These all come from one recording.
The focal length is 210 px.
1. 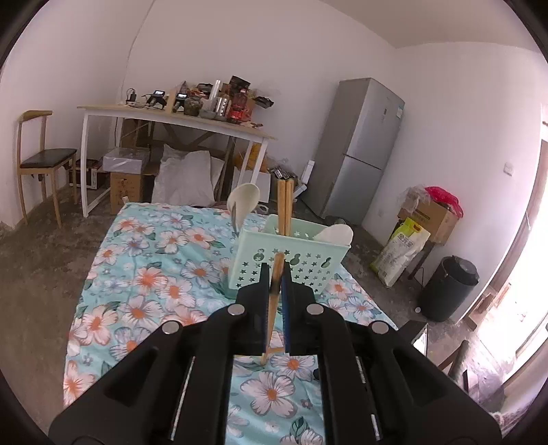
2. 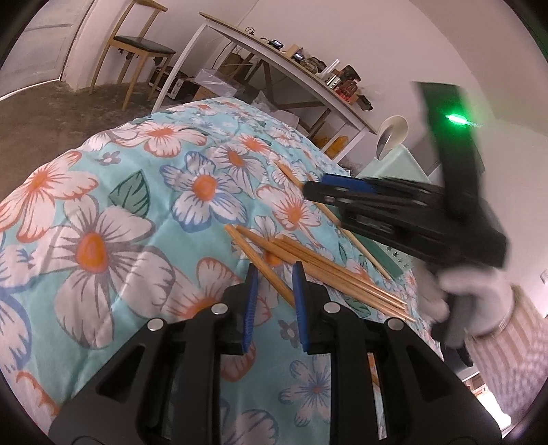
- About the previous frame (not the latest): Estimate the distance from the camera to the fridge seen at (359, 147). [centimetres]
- Roughly 192.5 centimeters
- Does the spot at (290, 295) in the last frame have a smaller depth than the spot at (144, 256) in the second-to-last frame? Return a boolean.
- True
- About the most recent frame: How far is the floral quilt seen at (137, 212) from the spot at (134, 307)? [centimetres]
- Roughly 4.7 centimeters
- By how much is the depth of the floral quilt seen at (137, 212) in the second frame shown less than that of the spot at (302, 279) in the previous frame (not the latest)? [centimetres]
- 26.3 centimeters
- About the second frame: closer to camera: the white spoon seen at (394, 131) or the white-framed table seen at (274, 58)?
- The white spoon
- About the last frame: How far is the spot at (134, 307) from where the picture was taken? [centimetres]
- Roughly 6.2 centimeters
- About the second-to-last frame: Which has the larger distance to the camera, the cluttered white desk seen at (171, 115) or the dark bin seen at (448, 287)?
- The dark bin
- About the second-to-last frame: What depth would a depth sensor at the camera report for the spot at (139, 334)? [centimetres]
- Roughly 19.5 centimeters
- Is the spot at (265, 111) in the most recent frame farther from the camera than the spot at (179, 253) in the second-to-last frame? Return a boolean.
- True
